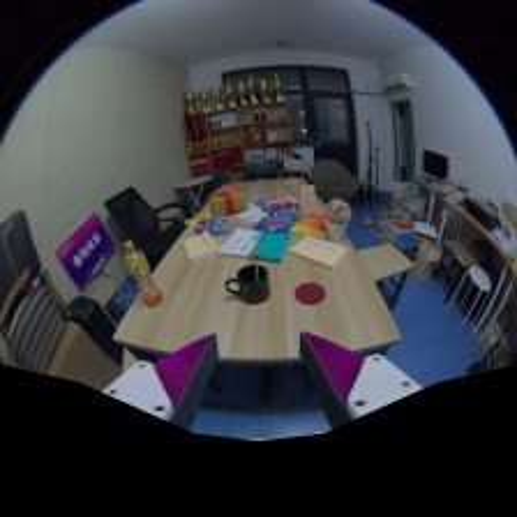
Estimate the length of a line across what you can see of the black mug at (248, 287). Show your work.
True size ≈ 11.1 cm
Edge pixels: (248, 266), (248, 303)
Size in pixels = 303 - 266 = 37 px
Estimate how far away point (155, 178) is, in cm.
226.0
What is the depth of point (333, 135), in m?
2.95
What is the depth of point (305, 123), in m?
2.89
